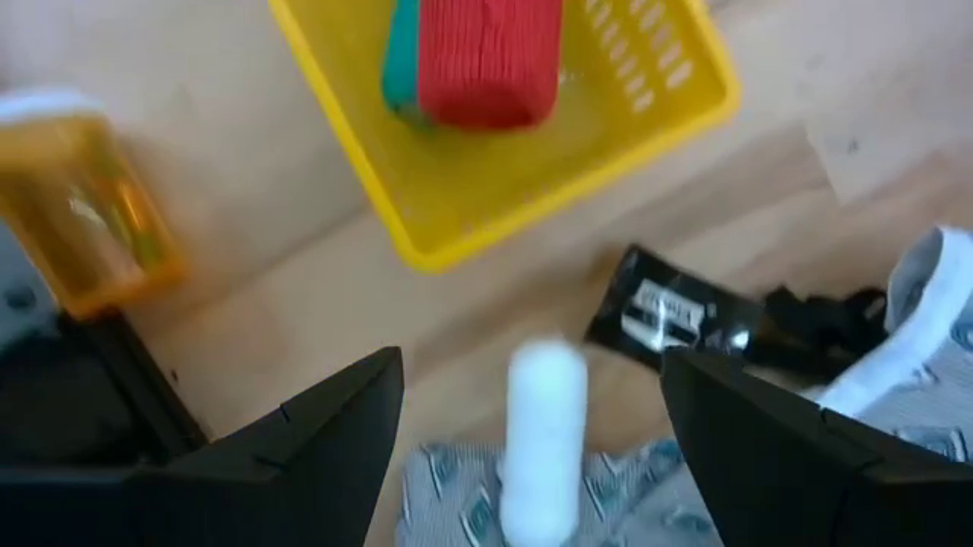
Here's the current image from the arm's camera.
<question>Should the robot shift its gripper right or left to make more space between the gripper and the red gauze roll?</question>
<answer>right</answer>
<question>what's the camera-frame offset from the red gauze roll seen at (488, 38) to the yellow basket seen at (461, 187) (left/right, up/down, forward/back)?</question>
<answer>0.4 in to the left, 0.9 in down, 3.0 in forward</answer>
